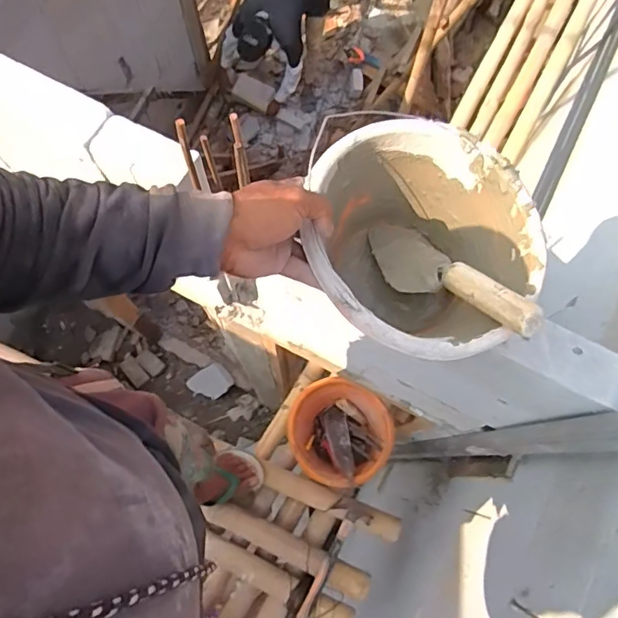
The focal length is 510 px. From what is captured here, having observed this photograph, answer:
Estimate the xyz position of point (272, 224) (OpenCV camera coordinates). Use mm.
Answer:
(-32, -74, 449)

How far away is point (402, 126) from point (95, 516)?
0.473m

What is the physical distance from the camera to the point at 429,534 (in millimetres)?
1457

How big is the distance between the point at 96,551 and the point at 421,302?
513 millimetres

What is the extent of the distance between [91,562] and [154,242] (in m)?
0.243

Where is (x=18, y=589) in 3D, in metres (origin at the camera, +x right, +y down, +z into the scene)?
(-0.112, 0.109, 0.197)

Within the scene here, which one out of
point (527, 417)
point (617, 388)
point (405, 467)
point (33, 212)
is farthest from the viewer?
point (405, 467)

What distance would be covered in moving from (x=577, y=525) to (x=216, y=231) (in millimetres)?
679

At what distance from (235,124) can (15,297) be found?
0.319 m

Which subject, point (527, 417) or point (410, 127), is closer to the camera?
point (410, 127)

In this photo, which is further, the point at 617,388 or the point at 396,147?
the point at 617,388

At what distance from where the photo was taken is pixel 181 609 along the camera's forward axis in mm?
319

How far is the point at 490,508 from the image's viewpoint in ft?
3.541

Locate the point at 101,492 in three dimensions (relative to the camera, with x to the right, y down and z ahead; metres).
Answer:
(-0.113, 0.099, 0.276)

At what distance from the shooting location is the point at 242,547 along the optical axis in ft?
4.403

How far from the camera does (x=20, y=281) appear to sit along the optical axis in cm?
38.6

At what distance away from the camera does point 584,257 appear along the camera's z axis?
1265mm

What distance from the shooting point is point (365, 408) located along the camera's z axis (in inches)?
51.99

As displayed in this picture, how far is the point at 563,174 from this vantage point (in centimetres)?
212.0

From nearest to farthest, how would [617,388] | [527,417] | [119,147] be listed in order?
1. [617,388]
2. [119,147]
3. [527,417]

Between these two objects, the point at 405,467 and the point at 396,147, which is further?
the point at 405,467

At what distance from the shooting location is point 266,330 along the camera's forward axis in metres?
1.264

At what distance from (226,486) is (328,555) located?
30.4 cm
